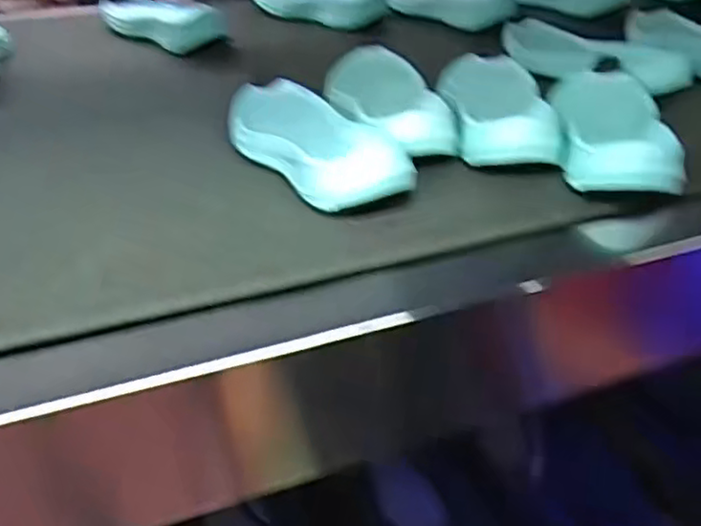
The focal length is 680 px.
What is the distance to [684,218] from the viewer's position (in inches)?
18.24

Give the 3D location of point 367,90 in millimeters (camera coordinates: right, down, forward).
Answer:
(15, -152, 597)

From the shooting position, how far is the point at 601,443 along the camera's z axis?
2.592 feet

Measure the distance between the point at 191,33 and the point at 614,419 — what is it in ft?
2.119

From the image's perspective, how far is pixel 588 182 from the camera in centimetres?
45.3

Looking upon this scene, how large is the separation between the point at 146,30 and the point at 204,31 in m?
0.070

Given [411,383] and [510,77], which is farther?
[411,383]

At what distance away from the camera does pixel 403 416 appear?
796 mm

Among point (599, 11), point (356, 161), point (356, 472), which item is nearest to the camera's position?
point (356, 161)

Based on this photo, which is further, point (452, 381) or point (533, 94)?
point (452, 381)

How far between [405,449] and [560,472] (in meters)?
0.183

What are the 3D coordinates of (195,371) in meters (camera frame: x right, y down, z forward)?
(-0.069, 0.049, 0.304)

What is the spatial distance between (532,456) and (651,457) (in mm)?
143

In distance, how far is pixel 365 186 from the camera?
419mm

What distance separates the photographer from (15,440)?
581 millimetres

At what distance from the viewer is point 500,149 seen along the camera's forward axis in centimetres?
49.2

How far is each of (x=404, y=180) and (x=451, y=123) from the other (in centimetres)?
9.0

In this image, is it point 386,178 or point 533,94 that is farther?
point 533,94

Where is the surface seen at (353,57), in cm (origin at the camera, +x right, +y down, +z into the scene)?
(0.3, -18.8, 62.4)

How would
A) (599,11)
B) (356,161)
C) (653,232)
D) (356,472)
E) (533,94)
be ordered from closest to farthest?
(356,161)
(653,232)
(533,94)
(356,472)
(599,11)

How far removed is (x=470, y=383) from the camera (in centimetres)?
82.1

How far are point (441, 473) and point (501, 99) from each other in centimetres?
43.4

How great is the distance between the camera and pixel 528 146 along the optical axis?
1.597 feet
